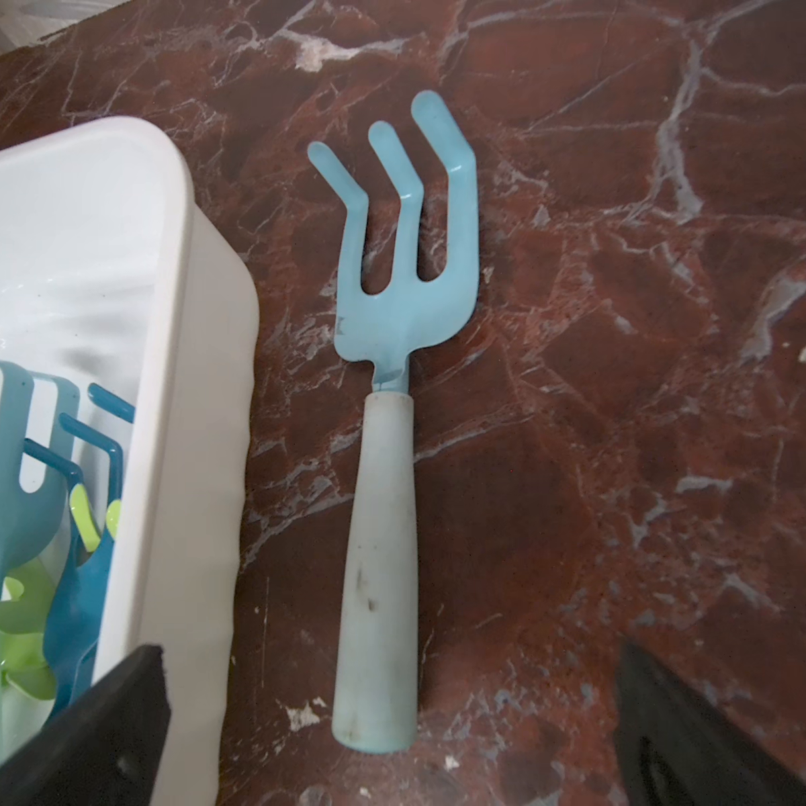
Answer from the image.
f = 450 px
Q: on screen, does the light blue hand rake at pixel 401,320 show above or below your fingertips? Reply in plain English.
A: In the frame, the light blue hand rake at pixel 401,320 is above the fingertips.
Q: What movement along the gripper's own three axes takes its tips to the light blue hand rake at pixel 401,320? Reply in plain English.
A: Approximately 0.005 m to the right, 0.037 m up and 0.109 m forward.
